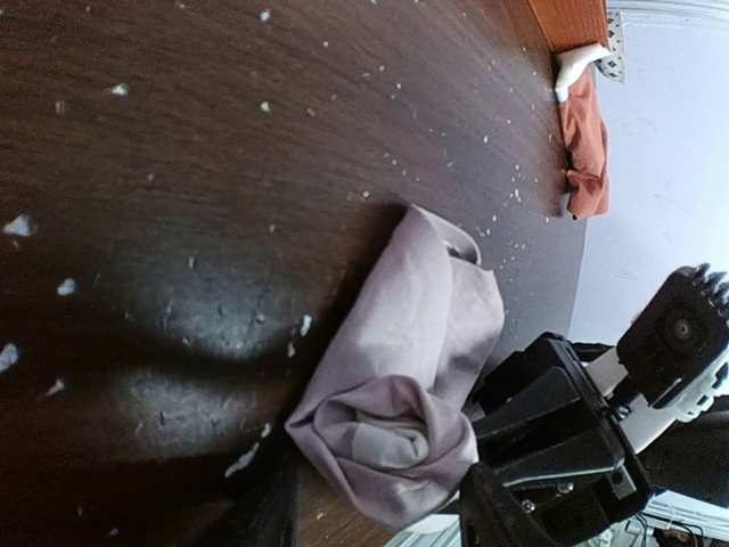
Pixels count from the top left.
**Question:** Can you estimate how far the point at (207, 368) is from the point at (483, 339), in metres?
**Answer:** approximately 0.11 metres

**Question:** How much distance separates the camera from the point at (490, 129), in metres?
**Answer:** approximately 0.17 metres

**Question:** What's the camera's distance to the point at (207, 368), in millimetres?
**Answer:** approximately 71 millimetres

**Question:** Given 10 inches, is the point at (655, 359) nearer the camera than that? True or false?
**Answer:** true

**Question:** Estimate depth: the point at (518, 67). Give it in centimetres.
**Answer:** approximately 19 centimetres

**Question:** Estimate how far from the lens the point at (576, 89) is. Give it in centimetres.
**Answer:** approximately 29 centimetres

